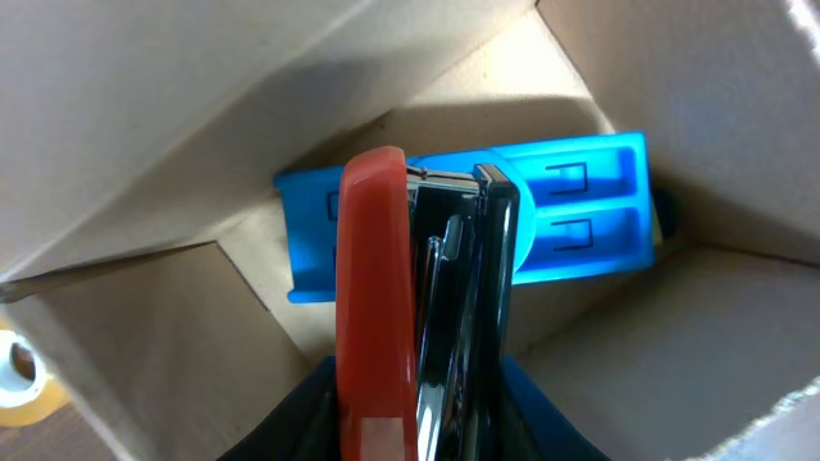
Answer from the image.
(1) To slide the blue plastic block located at 579,177 away from the tape roll located at 32,392, which way should I push it, left or right, from the camera's view?
Solution: right
(2) If the tape roll located at 32,392 were slid straight toward the blue plastic block located at 579,177, would it move left or right across the image?
Solution: right
